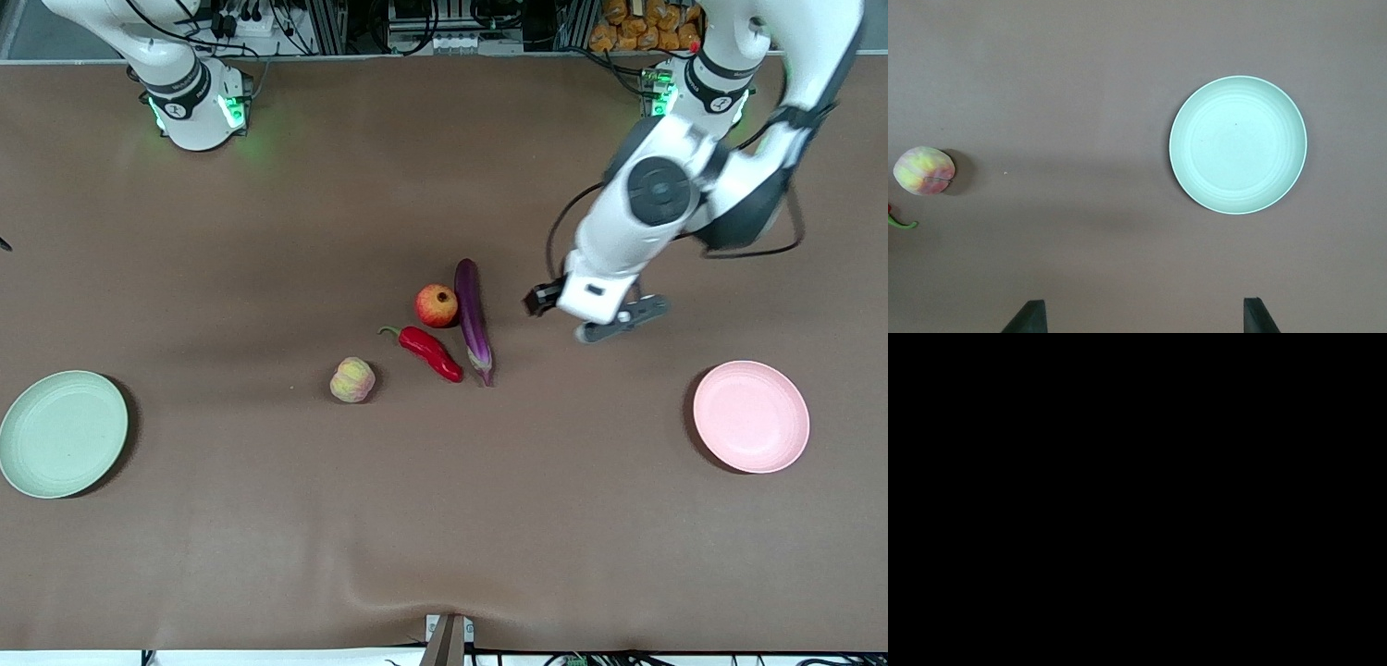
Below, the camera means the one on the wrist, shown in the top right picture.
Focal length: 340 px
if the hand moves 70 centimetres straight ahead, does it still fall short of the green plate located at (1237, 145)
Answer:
No.
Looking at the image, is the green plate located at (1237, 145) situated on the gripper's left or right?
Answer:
Right.
